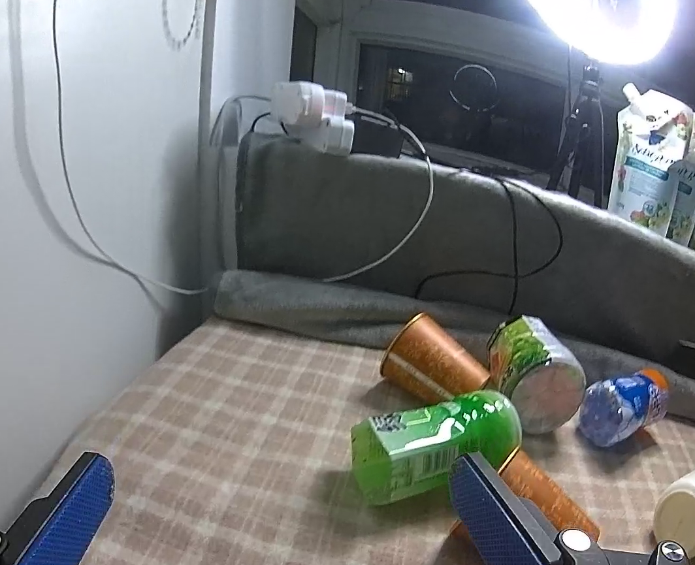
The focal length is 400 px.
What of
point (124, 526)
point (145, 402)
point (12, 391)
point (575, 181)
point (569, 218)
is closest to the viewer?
point (124, 526)

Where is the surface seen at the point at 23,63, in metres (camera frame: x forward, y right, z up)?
(0.180, -0.211, 0.167)

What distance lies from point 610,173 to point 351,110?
0.445 metres

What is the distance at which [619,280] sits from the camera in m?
0.407

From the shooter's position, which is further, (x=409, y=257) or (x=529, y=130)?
(x=529, y=130)

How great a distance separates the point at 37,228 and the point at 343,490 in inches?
11.74

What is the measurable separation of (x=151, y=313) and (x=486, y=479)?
0.417 metres

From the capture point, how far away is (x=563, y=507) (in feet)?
0.616

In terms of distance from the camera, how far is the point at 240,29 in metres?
0.467

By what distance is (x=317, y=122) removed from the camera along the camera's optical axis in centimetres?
41.3

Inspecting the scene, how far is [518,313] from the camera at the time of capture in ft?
1.466

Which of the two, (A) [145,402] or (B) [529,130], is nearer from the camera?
(A) [145,402]

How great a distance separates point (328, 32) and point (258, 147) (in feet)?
2.621

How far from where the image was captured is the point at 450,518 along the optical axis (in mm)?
239

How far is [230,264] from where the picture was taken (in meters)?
0.493

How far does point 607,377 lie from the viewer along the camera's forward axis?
398mm

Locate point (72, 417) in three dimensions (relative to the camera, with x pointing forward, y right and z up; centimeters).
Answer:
(29.1, -25.2, -12.0)
